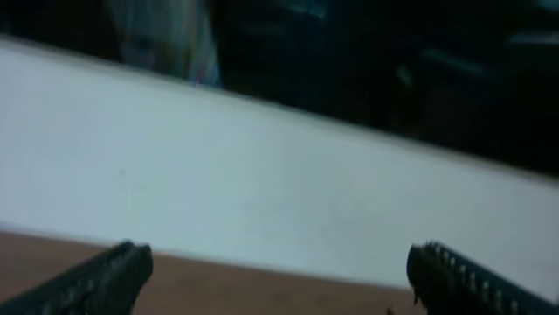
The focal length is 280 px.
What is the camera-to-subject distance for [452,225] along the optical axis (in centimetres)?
75.7

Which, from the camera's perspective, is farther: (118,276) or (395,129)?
(395,129)

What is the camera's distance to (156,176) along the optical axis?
23.98 inches

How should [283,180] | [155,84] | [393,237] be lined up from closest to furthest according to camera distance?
[155,84] < [283,180] < [393,237]

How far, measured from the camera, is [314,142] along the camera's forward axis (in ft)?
2.156

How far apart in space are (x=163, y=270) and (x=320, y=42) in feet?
2.013

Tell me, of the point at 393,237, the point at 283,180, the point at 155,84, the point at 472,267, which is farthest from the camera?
the point at 393,237

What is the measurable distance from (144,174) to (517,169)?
0.985 metres

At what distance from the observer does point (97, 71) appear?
0.564 m

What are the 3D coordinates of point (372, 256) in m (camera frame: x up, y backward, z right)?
(-0.254, -0.728, 0.234)

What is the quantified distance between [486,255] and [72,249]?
1.027 meters

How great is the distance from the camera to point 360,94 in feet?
2.321

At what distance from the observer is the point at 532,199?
789 mm

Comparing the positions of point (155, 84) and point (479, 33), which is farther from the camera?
point (479, 33)

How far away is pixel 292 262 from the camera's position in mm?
692

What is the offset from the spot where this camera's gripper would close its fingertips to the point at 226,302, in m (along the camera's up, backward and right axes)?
(-0.239, -0.439, -0.103)

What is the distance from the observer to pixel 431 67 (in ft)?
2.392

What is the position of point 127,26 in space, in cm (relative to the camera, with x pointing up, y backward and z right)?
(28.1, -60.2, -32.9)

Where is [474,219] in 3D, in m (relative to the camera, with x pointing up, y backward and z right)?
(-0.166, -0.766, 0.526)

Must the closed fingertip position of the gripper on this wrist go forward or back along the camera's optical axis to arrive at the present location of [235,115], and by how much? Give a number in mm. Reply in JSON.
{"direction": "forward", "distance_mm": 523}

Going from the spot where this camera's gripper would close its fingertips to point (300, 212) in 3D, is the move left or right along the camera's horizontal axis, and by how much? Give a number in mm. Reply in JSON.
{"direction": "right", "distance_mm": 45}

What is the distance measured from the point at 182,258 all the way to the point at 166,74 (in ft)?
1.353

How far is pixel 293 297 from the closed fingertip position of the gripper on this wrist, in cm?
56.6

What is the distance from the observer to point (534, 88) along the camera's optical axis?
2.579 feet

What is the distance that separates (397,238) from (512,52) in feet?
1.940

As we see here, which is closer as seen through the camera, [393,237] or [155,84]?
[155,84]

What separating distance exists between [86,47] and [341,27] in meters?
0.566
